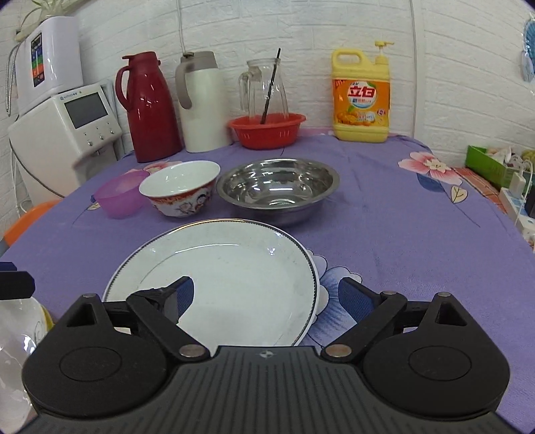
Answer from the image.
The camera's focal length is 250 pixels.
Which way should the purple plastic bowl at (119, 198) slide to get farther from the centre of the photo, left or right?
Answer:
Left
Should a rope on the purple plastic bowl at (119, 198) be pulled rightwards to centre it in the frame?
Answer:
Yes
